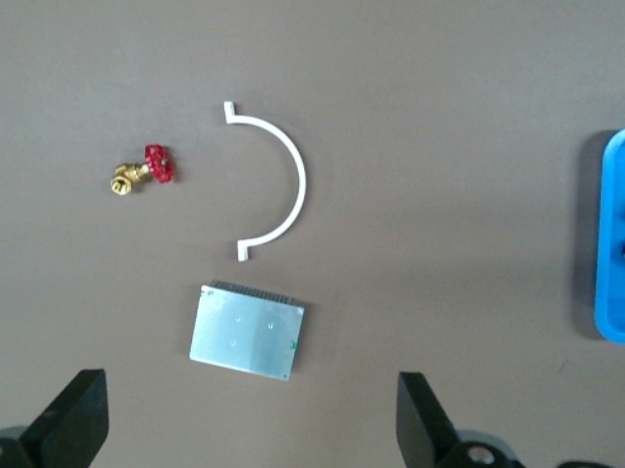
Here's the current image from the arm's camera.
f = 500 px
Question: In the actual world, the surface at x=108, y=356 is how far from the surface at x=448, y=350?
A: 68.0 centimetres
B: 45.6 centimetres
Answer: B

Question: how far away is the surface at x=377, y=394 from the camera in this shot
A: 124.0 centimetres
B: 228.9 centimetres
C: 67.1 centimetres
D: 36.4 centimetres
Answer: C

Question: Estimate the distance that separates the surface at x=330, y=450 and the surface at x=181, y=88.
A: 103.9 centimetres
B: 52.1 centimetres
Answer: B

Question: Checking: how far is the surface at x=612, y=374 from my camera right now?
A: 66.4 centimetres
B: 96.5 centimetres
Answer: A

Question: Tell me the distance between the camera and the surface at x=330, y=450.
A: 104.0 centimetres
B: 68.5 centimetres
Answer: B

